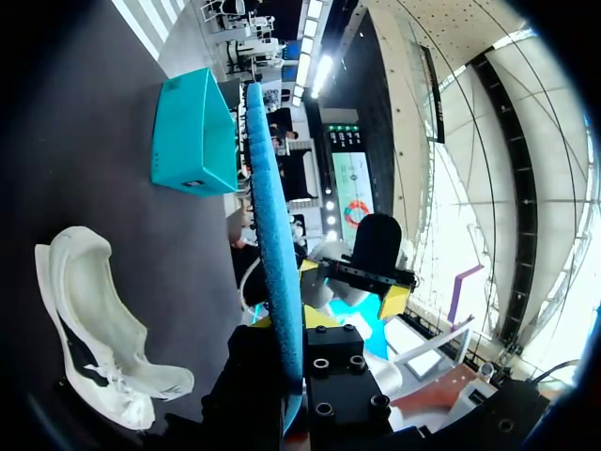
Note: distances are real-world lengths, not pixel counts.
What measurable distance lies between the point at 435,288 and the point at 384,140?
15.499 ft

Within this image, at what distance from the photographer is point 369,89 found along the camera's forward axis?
16.963ft

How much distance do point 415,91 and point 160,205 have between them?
6.511m

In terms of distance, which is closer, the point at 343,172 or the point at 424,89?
the point at 424,89

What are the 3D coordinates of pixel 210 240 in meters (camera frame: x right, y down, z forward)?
(-0.350, 0.039, 0.738)

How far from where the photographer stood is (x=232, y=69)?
150.20 inches

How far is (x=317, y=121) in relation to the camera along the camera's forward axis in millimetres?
6157

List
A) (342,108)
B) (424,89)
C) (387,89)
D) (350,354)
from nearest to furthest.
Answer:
(350,354) → (424,89) → (387,89) → (342,108)

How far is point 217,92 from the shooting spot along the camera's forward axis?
1.514ft

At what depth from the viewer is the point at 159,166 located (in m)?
0.348

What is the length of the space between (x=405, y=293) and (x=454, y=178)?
5567mm

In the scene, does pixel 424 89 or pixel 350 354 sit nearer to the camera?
pixel 350 354

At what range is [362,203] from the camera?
621.3 cm

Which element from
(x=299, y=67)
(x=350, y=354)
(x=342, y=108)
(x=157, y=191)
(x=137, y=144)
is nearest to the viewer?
(x=350, y=354)

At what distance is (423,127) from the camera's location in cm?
428.3

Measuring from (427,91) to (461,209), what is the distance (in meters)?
3.484

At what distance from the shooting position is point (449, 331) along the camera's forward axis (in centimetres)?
169.5

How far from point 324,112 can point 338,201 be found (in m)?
3.283

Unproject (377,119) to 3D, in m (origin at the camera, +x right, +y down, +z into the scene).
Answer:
(2.600, -3.622, 5.426)

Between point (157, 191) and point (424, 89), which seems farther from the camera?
point (424, 89)

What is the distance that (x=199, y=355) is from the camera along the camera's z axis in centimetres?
43.4

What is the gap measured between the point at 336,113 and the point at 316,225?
411.6cm

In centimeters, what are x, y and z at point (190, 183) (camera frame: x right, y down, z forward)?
(-28.0, -12.0, 45.0)
